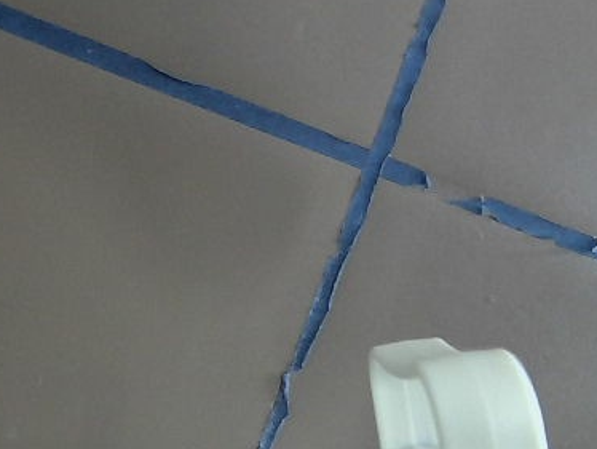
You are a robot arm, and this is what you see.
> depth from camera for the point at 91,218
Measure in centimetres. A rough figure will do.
Looks like 32 centimetres.
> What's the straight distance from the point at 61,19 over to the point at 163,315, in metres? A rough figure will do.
Roughly 0.13 metres in a straight line.
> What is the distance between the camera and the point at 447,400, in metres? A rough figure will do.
Roughly 0.14 metres from the viewpoint.
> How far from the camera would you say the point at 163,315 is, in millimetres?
I'd say 329 millimetres.
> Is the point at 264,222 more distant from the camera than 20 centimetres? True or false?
True
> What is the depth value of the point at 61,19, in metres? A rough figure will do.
0.31 metres or so.
